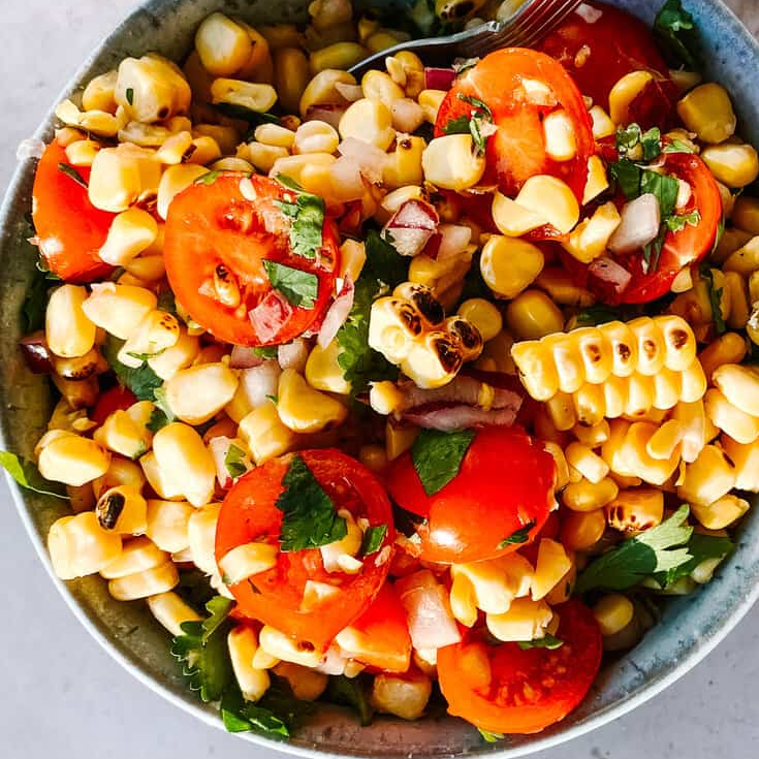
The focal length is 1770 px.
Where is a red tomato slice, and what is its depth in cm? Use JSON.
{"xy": [305, 565], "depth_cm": 27.5}
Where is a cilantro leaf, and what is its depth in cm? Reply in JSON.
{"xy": [652, 556], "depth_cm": 30.0}
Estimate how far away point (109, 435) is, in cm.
29.6
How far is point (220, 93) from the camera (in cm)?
30.7
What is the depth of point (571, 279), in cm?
29.5
